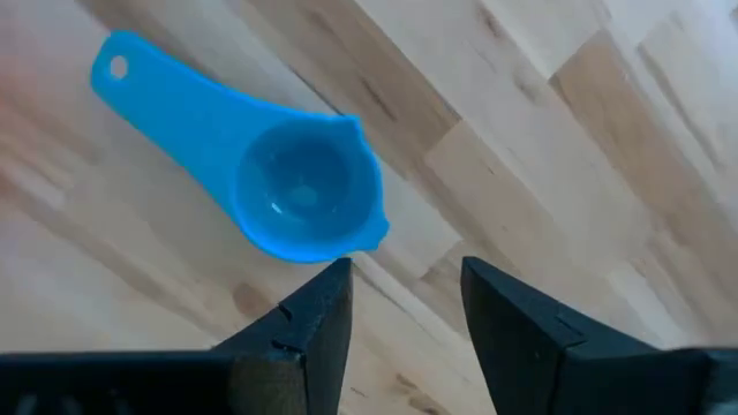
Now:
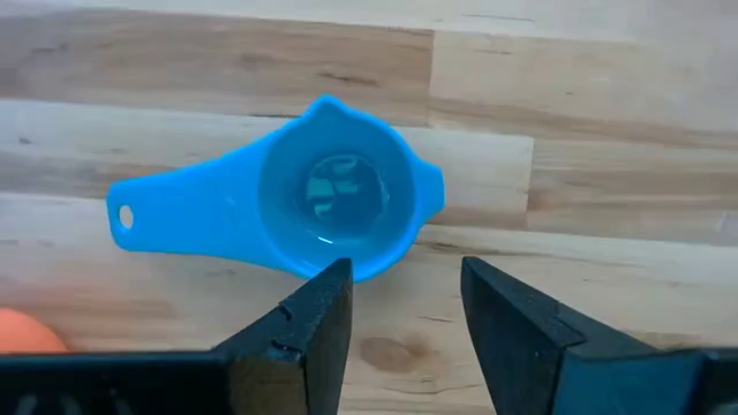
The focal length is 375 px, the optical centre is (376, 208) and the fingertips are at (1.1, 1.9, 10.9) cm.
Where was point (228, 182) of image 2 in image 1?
[234, 120]
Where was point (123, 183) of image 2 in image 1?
[135, 40]
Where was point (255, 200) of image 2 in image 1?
[244, 149]
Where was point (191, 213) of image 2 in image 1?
[182, 116]
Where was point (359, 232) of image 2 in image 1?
[300, 214]
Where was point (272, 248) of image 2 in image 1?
[231, 191]
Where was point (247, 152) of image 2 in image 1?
[269, 111]
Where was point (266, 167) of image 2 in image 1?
[274, 133]
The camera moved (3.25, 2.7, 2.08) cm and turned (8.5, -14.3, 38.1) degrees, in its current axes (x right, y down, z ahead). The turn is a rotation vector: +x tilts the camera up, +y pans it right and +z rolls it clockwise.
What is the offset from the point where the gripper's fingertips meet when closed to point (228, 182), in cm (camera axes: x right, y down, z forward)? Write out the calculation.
In image 1: (234, 120)
Lens distortion: small
With the camera's turn undone = (234, 120) rotated by (-8.5, 14.3, -38.1) degrees = (324, 246)
Shift in x = 324 - 228 = 96 px
Pixels from centre = 324 - 376 = -52 px
Depth = (focal length * move right - pixels from centre * move ahead) / shift = (375 * 3.25 - (-52) * 2.08) / 96 = (1218.75 - (-108.16)) / 96 = 1326.91 / 96 = 13.8 cm
Right of the camera = (x - centre x) * depth / focal length = (228 - 376) * 13.8 / 375 = -5.4 cm
Down from the camera = (y - centre y) * depth / focal length = (182 - 208) * 13.8 / 375 = -1.0 cm
Offset = (right, down, depth) - fingertips = (-5.4, -1.0, 13.8) - (1.1, 1.9, 10.9) = (-6.5, -2.9, 2.9) cm
Between the fingers? no
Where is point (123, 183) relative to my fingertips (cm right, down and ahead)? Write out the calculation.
In image 1: (135, 40)
Lens distortion: small
With the camera's turn undone = (135, 40) rotated by (-8.5, 14.3, -38.1) degrees = (224, 243)
Shift in x = 224 - 123 = 101 px
Pixels from centre = 224 - 376 = -152 px
Depth = (focal length * move right - pixels from centre * move ahead) / shift = (375 * 3.25 - (-152) * 2.08) / 101 = (1218.75 - (-316.16)) / 101 = 1534.91 / 101 = 15.2 cm
Right of the camera = (x - centre x) * depth / focal length = (123 - 376) * 15.2 / 375 = -10.3 cm
Down from the camera = (y - centre y) * depth / focal length = (183 - 208) * 15.2 / 375 = -1.0 cm
Offset = (right, down, depth) - fingertips = (-10.3, -1.0, 15.2) - (1.1, 1.9, 10.9) = (-11.4, -2.9, 4.3) cm
Between the fingers? no
